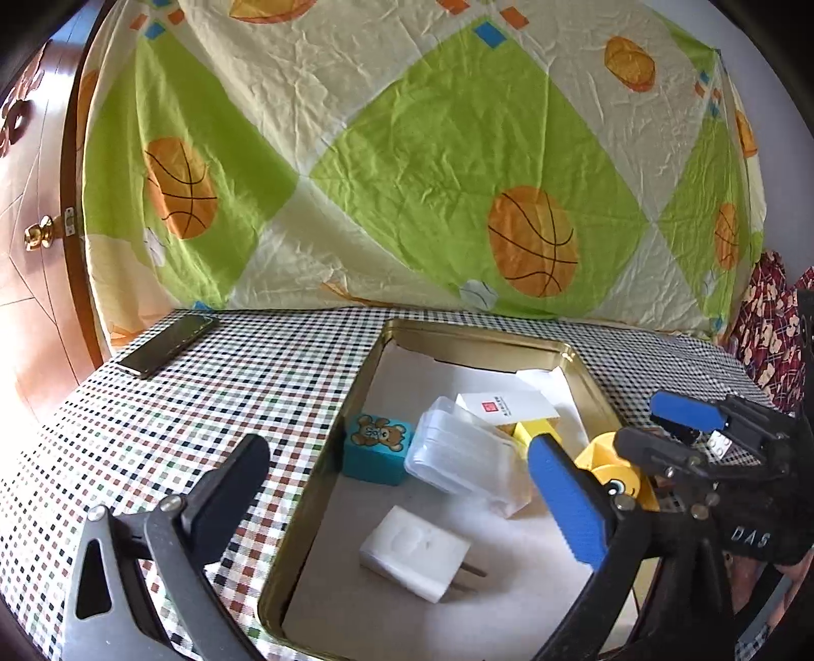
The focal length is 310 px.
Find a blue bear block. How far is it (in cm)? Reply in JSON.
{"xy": [377, 448], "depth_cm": 17.7}
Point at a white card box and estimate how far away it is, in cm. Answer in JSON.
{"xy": [509, 410], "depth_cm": 22.5}
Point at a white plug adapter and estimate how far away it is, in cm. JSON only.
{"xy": [415, 552], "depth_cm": 12.6}
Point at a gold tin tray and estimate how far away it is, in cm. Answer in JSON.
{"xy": [484, 341], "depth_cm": 30.9}
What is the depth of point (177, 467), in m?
0.180
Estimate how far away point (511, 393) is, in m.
0.243
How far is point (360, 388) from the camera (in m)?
0.231
